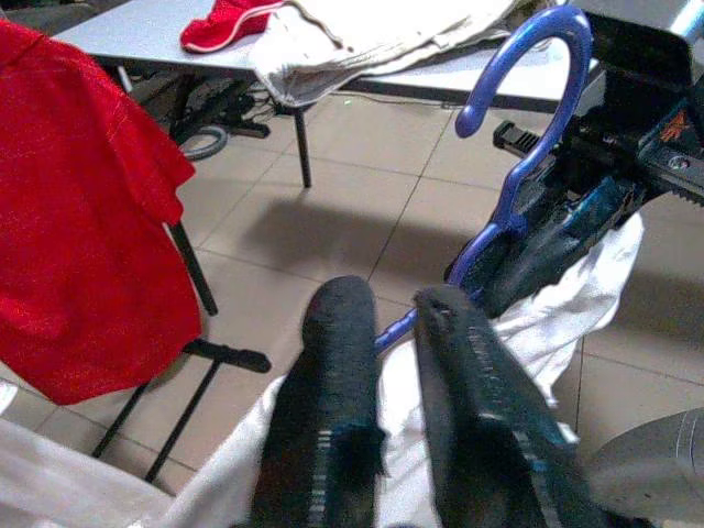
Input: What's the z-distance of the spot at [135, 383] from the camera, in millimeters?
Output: 923
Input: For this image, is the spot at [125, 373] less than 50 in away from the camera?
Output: Yes.
